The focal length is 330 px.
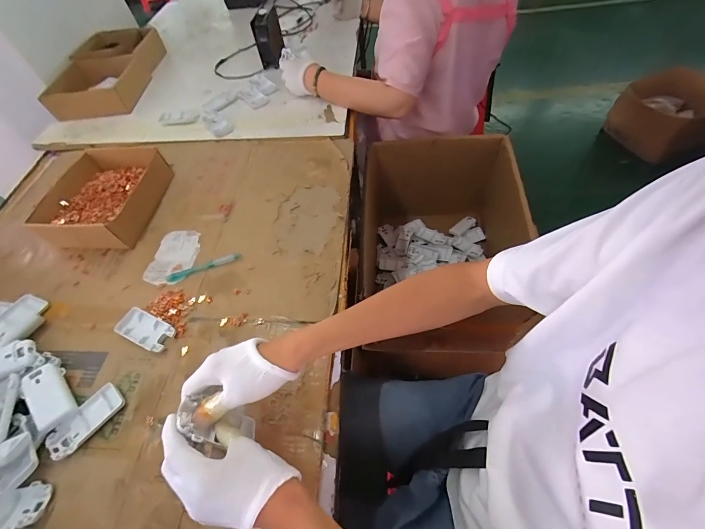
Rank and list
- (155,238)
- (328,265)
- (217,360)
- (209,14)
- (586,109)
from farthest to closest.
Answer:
(586,109)
(209,14)
(155,238)
(328,265)
(217,360)

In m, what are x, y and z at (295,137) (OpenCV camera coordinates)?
(-0.127, -0.281, 0.743)

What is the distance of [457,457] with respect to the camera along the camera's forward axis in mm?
457

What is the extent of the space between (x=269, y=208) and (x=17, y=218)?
1.777 ft

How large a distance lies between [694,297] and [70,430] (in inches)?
26.24

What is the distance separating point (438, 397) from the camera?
1.820 feet

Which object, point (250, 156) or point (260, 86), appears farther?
point (260, 86)

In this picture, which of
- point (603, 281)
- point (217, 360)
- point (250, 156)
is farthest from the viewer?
point (250, 156)

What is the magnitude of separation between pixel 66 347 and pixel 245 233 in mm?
324

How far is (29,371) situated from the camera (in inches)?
18.57

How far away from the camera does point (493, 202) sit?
1.015 m

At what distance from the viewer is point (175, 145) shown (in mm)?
758

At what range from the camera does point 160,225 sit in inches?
25.57

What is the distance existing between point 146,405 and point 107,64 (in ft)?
3.026

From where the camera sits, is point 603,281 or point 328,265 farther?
point 328,265

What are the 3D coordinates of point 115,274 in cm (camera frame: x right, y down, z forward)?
(-41.5, 1.8, 58.8)

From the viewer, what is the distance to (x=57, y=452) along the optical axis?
427mm

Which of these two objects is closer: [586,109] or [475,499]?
[475,499]

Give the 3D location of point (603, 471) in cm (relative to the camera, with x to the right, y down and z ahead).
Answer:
(18.2, 15.0, 24.4)

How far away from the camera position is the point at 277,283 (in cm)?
55.3

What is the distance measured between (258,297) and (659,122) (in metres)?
1.637

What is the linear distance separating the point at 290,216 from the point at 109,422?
0.411 metres

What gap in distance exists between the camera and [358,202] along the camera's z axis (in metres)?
1.009
